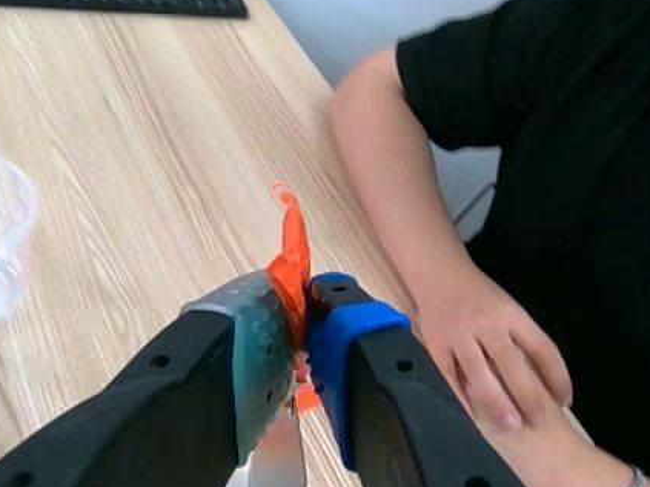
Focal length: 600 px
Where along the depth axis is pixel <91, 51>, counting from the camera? roughly 63.2 cm
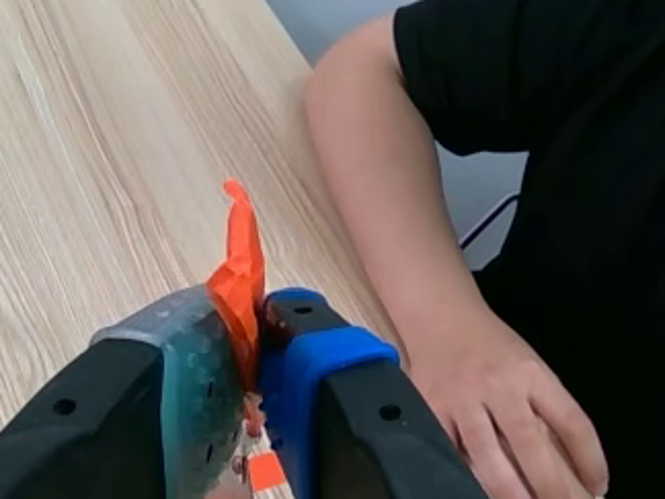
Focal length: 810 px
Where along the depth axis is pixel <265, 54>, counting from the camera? roughly 71.8 cm
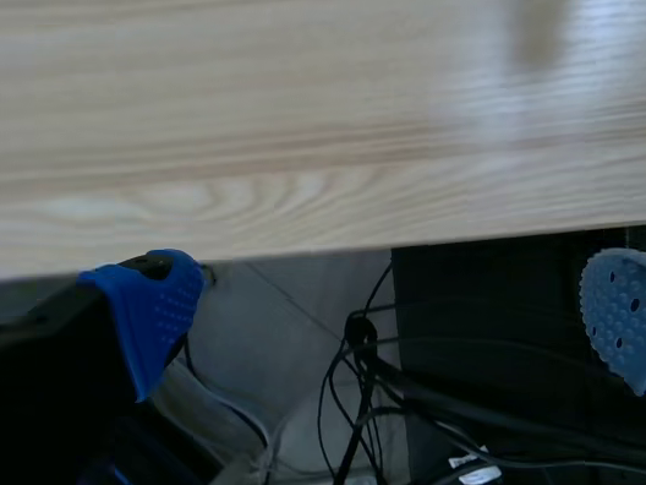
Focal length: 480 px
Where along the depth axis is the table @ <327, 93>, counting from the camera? roughly 22.4 cm
